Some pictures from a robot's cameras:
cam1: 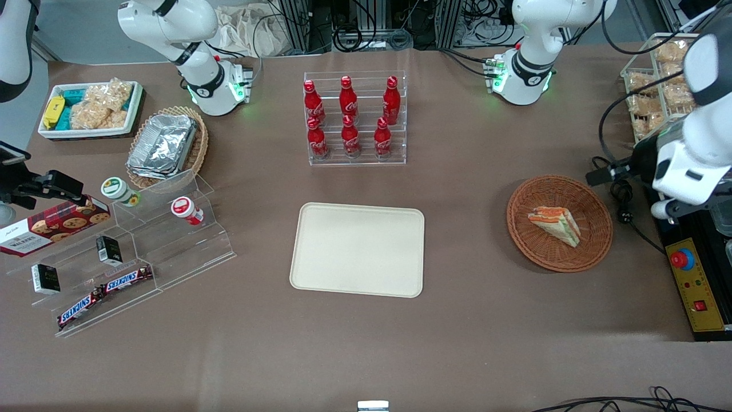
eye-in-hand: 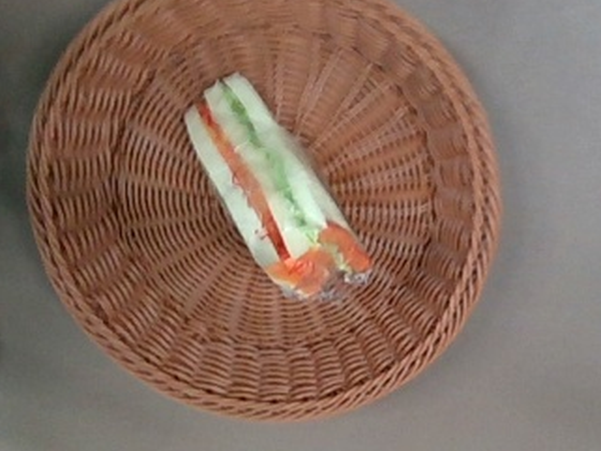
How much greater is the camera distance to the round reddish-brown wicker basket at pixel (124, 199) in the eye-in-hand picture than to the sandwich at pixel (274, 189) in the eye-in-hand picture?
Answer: Roughly 69 mm.
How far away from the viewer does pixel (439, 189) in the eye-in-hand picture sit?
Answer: Pixel (439, 189) in the eye-in-hand picture sits about 485 mm away.
